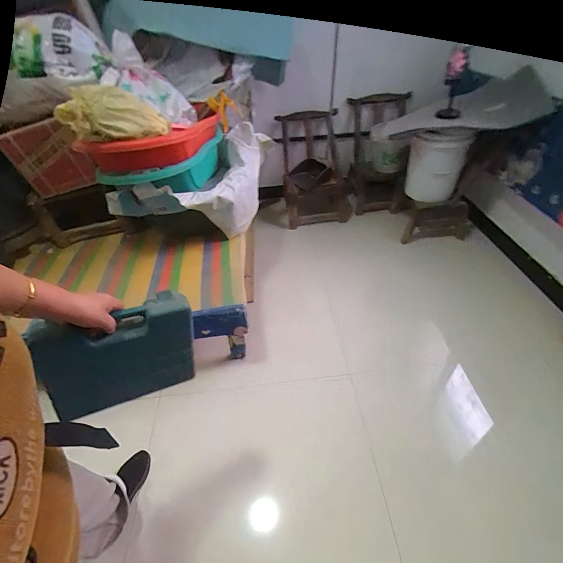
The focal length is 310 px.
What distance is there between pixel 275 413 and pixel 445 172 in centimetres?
160.4

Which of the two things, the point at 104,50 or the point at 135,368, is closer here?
the point at 135,368

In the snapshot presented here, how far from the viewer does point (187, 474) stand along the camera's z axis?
1131 millimetres

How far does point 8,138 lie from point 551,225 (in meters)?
2.47

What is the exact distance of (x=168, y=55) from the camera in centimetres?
127.6

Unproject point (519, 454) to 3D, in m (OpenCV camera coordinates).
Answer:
(1.232, 0.895, 1.591)

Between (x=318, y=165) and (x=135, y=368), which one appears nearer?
(x=135, y=368)

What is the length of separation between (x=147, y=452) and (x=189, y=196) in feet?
3.14

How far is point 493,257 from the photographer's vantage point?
6.054 ft

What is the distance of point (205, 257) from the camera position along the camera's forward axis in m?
1.39

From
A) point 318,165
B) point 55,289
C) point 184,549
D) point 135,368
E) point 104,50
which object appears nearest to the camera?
point 55,289

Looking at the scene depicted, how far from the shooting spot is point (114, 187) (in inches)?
46.80

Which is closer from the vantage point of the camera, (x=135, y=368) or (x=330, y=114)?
(x=135, y=368)

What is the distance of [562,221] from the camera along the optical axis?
56.24 inches

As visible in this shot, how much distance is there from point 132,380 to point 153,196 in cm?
76.4

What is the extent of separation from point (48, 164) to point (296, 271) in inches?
52.31

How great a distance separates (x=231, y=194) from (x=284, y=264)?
76.1cm

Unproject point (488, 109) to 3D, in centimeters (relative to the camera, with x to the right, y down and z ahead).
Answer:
(114.2, -95.2, 169.5)

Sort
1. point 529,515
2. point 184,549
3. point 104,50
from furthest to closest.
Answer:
point 529,515, point 104,50, point 184,549

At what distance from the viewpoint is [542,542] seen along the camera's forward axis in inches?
48.43

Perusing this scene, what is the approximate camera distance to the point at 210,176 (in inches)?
50.39

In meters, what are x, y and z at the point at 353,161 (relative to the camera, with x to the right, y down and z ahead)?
(0.500, -0.836, 2.139)

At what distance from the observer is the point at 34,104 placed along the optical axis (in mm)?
1095
